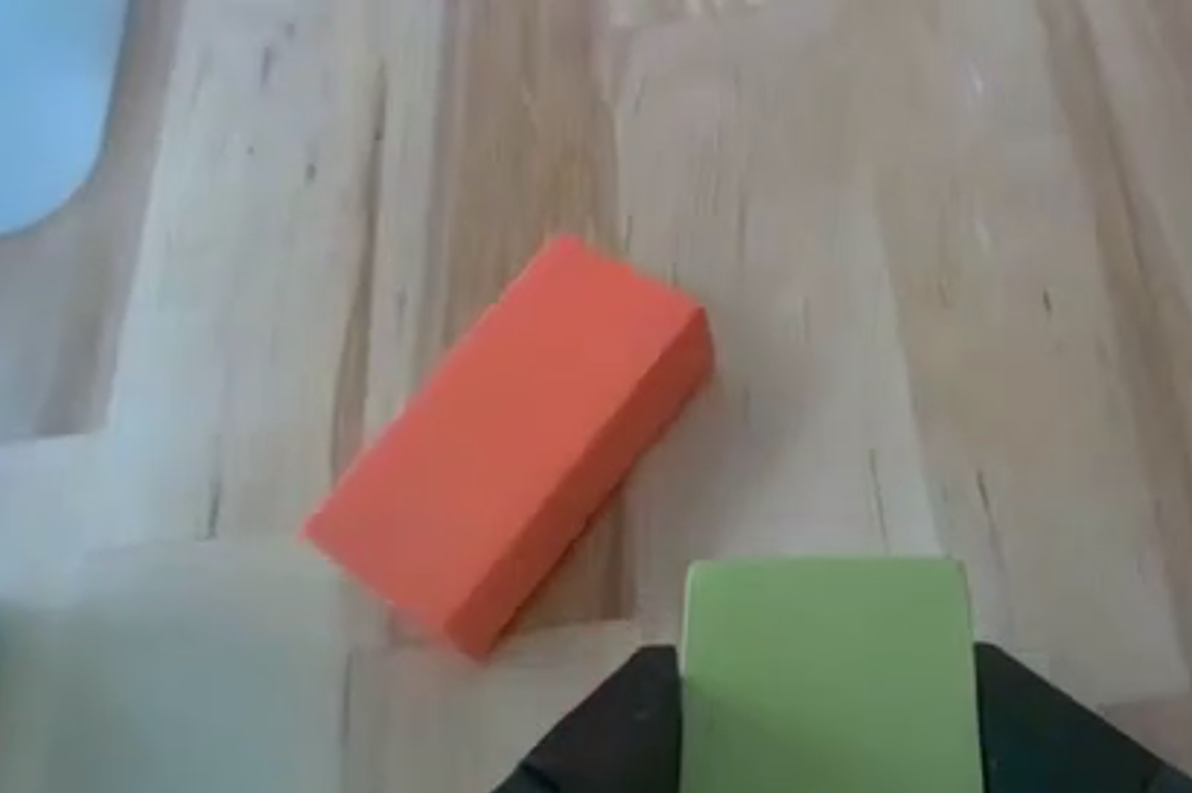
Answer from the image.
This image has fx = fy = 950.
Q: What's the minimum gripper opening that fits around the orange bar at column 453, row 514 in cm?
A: approx. 3.2 centimetres
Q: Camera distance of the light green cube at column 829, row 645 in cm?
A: approx. 9.7 centimetres
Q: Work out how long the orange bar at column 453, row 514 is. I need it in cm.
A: approx. 6.0 centimetres
